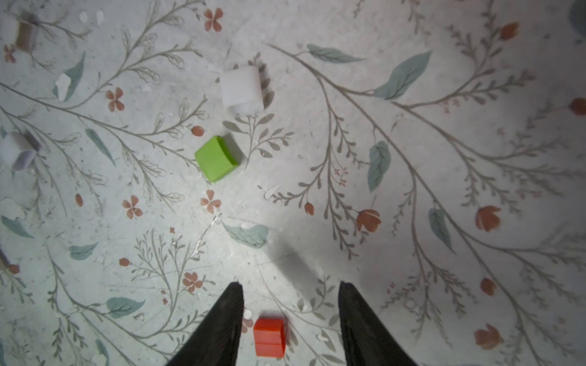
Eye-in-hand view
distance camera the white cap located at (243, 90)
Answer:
From where the picture was taken, the white cap located at (243, 90) is about 4.1 inches away.
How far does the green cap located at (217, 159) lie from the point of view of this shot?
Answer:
The distance from the camera to the green cap located at (217, 159) is 4.3 inches.
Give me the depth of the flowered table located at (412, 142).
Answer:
Measured from the camera, the flowered table located at (412, 142) is 3.9 inches away.
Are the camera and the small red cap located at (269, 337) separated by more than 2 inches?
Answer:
yes
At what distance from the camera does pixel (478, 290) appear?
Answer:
The distance between the lens and pixel (478, 290) is 3.9 inches.
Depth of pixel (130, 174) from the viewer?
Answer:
From where the picture was taken, pixel (130, 174) is about 5.1 inches away.
